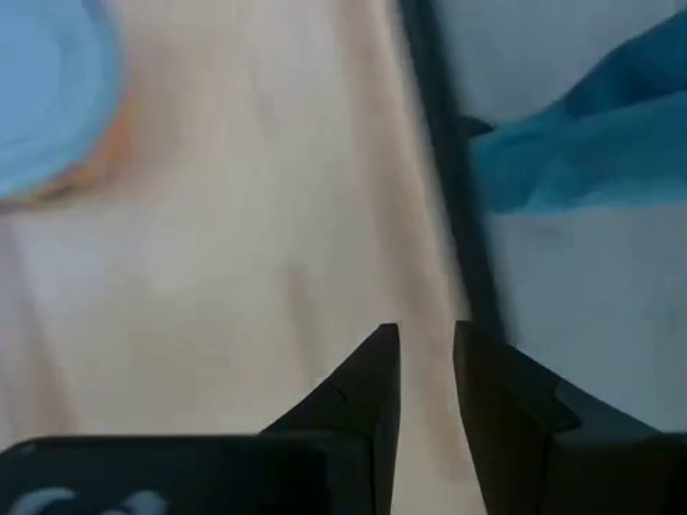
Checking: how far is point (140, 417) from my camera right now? ~13.9 centimeters
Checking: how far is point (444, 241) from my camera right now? ~17.1 centimeters
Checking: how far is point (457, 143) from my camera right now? ~17.2 centimeters
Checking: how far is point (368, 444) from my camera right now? ~5.2 centimeters
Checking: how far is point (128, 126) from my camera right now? ~13.8 centimeters
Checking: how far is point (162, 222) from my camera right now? ~14.1 centimeters
